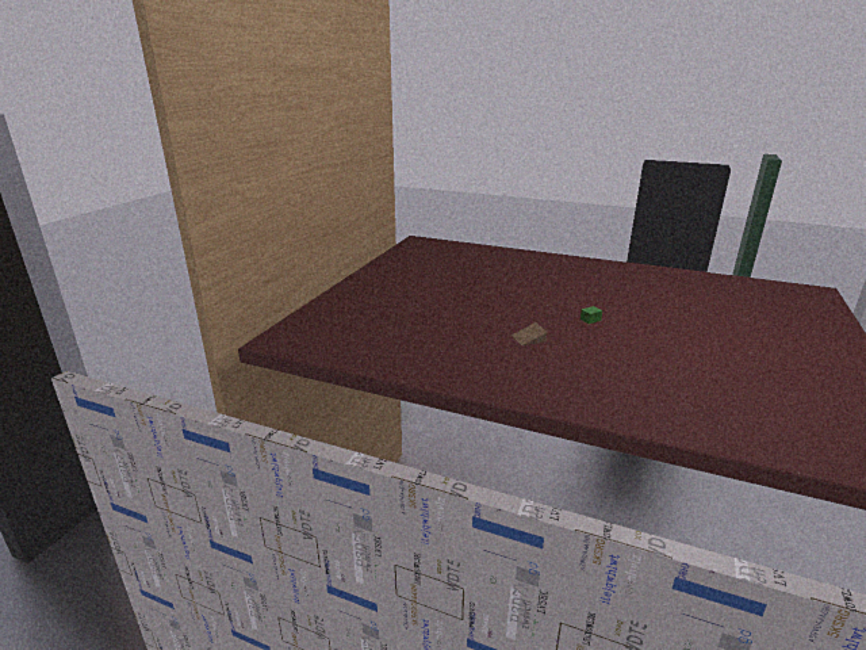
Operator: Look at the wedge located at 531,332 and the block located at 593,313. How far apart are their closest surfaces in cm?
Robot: 11.0
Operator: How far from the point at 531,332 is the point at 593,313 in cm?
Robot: 14.2
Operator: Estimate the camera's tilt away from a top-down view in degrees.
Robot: 64
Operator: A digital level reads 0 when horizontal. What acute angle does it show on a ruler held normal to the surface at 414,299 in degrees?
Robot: 90
